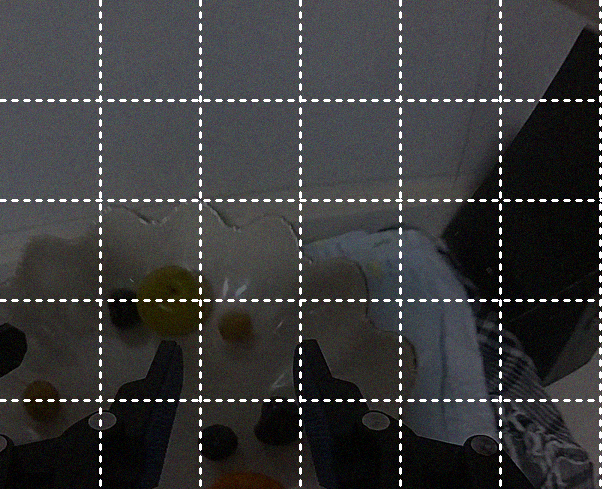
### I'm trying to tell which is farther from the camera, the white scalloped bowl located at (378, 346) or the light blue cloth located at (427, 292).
the light blue cloth

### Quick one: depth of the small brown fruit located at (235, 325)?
24.2 centimeters

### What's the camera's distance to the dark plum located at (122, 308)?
23.5 centimeters

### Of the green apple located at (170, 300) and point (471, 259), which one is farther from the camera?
point (471, 259)

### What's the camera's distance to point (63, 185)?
23.8 centimeters

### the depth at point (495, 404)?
22.5 centimeters

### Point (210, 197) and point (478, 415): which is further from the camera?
point (210, 197)

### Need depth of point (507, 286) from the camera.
25.7 centimeters

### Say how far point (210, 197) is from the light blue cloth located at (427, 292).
17.9 centimeters

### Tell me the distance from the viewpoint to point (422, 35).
23.5 centimeters

